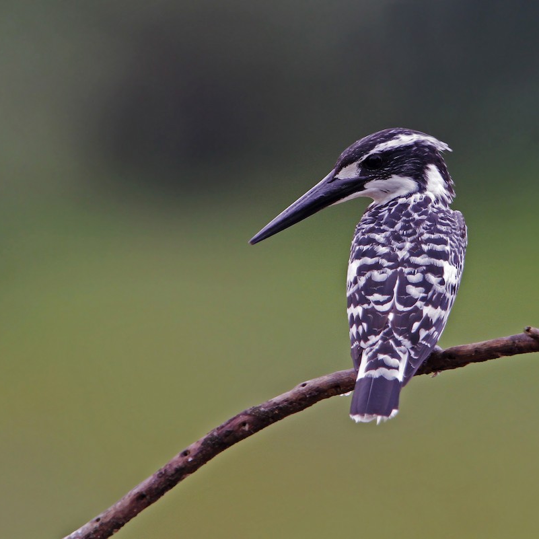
Q1. If I'm looking through this camera, how far away is the bird at 392,258? (Unit: cm) A rough figure will do. Reply in plain English.
A1. 65 cm from the camera.

